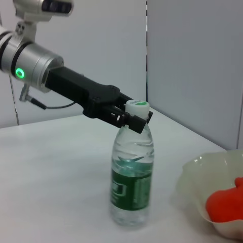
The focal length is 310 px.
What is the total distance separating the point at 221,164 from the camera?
1.748 feet

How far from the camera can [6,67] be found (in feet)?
1.37

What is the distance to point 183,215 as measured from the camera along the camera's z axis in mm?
473

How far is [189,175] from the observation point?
1.633 ft

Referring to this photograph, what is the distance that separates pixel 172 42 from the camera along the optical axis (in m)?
0.81

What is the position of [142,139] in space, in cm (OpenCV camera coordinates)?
(2.8, 2.4, 41.1)

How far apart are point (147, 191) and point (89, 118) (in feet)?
1.58

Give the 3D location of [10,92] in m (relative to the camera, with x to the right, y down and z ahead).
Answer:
(-0.294, -0.076, 0.820)

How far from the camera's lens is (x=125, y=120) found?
395 mm

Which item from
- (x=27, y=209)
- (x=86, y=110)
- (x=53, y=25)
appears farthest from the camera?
(x=53, y=25)

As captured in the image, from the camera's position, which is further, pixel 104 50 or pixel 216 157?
pixel 104 50

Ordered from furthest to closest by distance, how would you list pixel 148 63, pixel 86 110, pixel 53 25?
1. pixel 148 63
2. pixel 53 25
3. pixel 86 110

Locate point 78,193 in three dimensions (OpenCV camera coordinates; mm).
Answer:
(-75, 126, 535)

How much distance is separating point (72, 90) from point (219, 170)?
292 millimetres

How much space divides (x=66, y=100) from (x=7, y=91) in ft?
0.53

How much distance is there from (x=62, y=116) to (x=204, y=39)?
45.0 centimetres

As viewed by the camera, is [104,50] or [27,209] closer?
[27,209]

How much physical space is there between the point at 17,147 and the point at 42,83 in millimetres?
353

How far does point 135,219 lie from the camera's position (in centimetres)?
44.1

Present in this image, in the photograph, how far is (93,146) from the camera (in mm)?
713

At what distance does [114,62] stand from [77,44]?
12.4cm

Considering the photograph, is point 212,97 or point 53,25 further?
point 53,25

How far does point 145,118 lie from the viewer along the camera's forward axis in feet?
1.35
